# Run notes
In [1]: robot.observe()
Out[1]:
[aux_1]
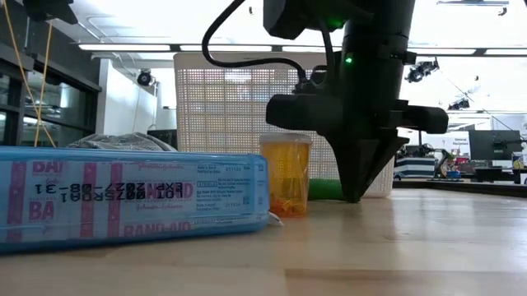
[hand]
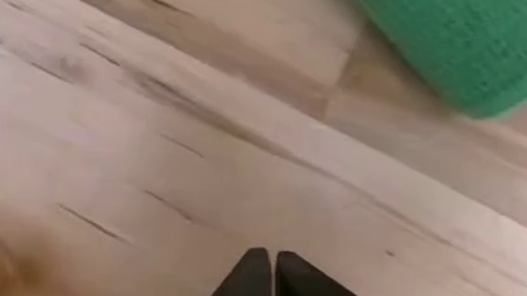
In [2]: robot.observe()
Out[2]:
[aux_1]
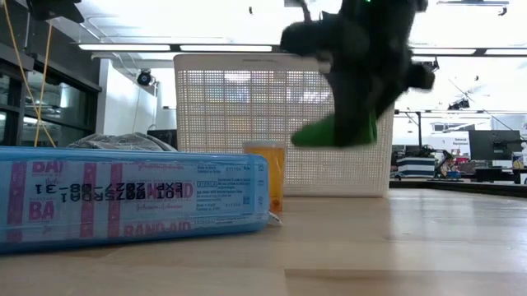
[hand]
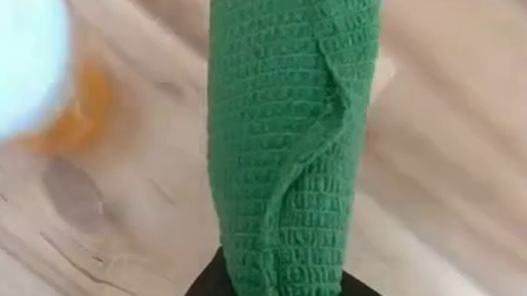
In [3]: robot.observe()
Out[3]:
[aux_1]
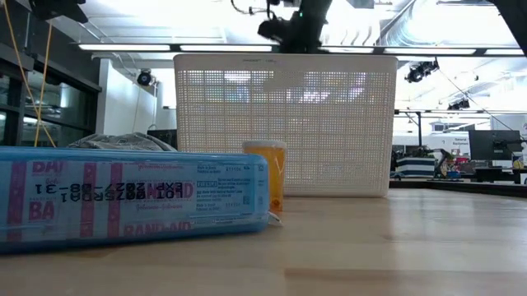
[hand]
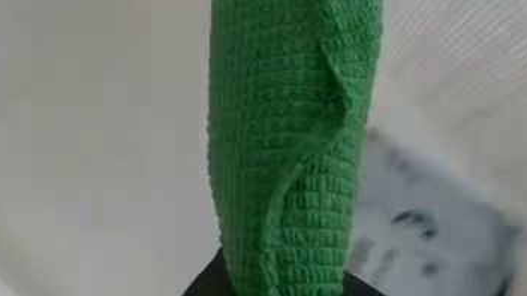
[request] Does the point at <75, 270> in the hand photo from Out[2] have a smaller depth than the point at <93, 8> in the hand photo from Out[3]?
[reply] yes
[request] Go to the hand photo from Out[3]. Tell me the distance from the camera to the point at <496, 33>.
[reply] 23.2 centimetres
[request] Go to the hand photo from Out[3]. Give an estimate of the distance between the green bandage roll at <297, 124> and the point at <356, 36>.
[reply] 1.9 centimetres
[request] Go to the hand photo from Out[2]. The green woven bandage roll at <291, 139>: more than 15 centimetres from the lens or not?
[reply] no
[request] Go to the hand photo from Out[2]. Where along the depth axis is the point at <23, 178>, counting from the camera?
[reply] 16.2 centimetres
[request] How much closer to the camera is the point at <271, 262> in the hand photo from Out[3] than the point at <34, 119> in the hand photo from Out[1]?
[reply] 3.5 centimetres
